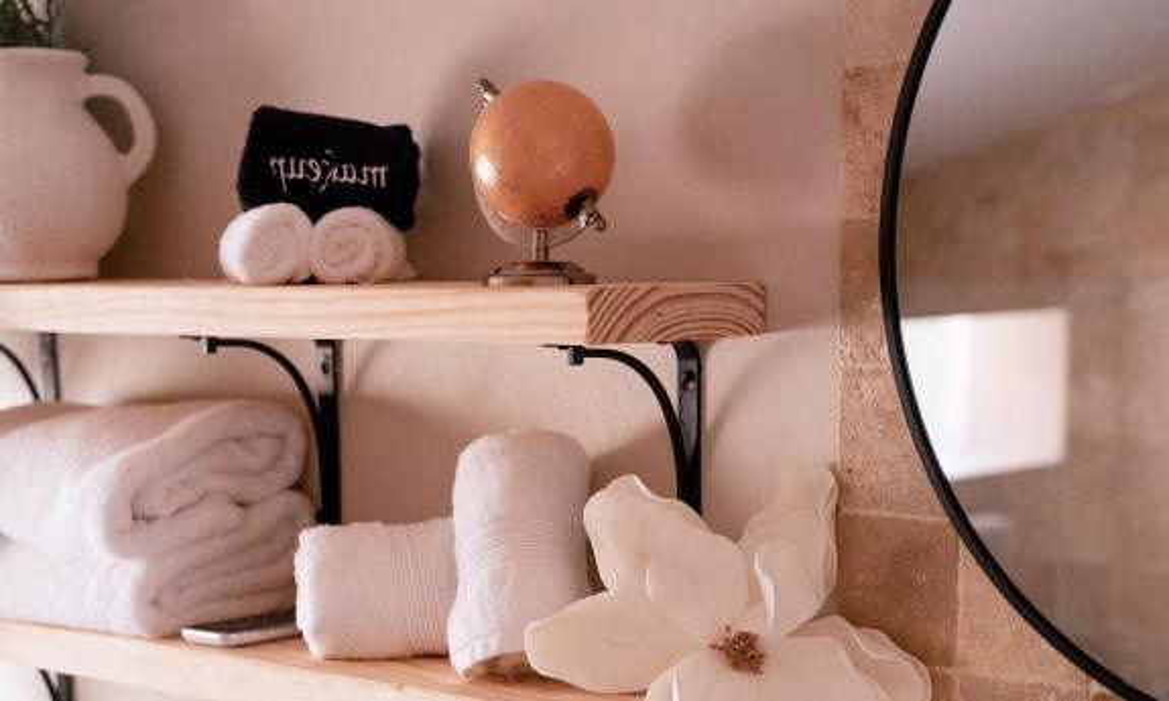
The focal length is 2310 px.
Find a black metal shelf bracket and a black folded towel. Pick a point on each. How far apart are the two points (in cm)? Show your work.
Black metal shelf bracket: at (316, 411), depth ≈ 193.9 cm
Black folded towel: at (330, 165), depth ≈ 178.6 cm
Gap in the image plane ≈ 19.6 cm
Depth gap = 193.9 − 178.6 = 15.3 cm
Total distance = √(gap in the image plane² + depth gap²) = √(19.6² + 15.3²) = 24.9 cm
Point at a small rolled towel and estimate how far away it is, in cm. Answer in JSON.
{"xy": [515, 543], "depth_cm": 166.8}
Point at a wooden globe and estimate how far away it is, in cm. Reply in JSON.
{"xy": [539, 153], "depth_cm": 160.5}
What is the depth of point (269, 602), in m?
1.893
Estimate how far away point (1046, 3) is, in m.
1.547
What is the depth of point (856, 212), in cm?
164.3
